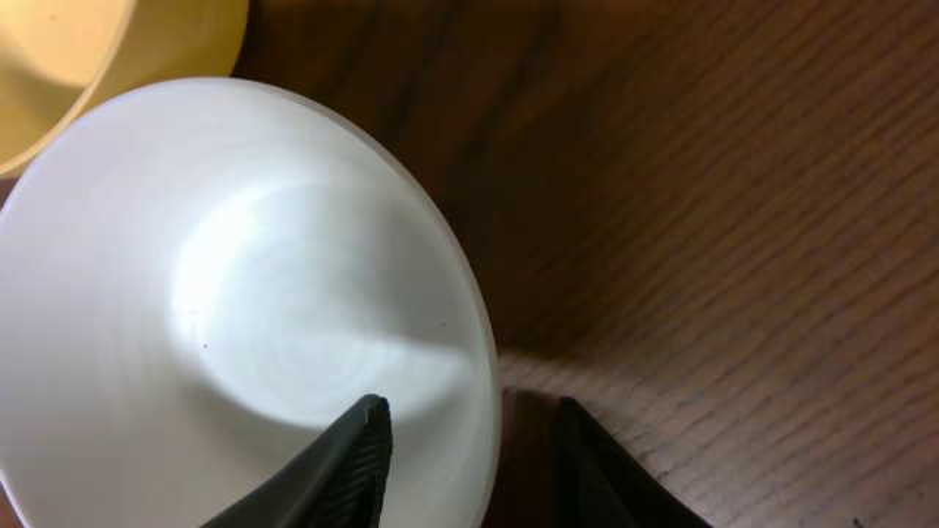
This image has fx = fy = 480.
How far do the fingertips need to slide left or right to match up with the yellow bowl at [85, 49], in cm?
left 11.9 cm
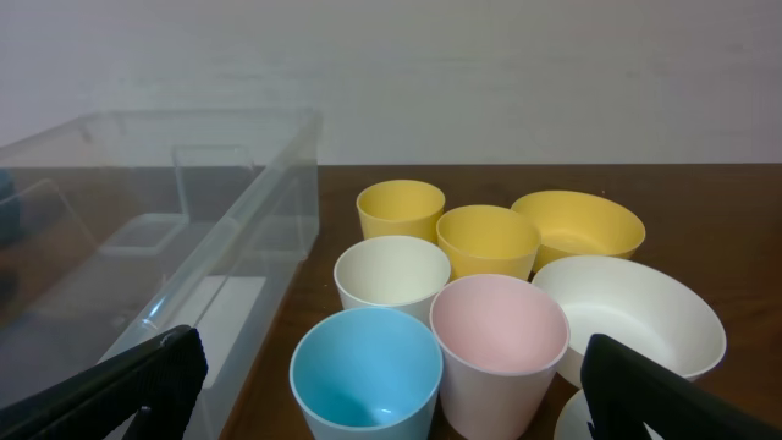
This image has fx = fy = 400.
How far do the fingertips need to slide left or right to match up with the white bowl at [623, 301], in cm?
right 19.2 cm
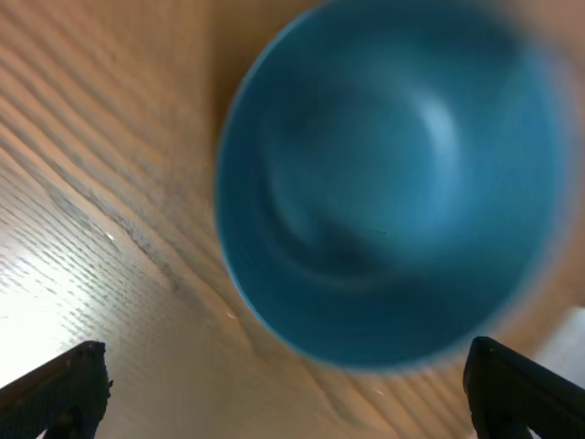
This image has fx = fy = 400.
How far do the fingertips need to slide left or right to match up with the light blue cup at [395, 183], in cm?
right 7.1 cm
